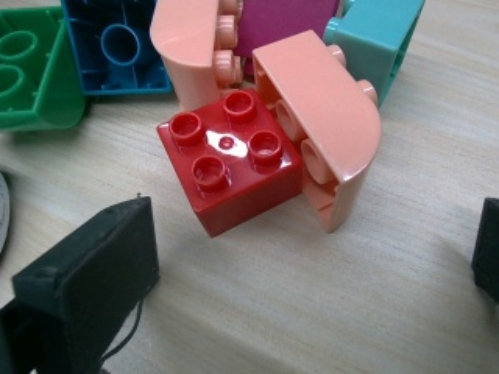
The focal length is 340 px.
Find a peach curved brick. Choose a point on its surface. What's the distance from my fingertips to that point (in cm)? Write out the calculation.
Where the fingertips would meet: at (310, 206), depth ≈ 11.2 cm
Peach curved brick: at (192, 25), depth ≈ 9.9 cm
Forward = object depth − fingertip depth = 9.9 − 11.2 = -1.3 cm
Right of the fingertips ≈ -3.5 cm
Down from the fingertips ≈ -5.4 cm
Straight-line distance = √(forward² + right² + down²) = √((-1.3)² + (-3.5)² + (-5.4)²) = 6.6 cm
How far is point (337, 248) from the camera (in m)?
0.100
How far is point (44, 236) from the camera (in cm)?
10.3
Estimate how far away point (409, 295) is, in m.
0.094
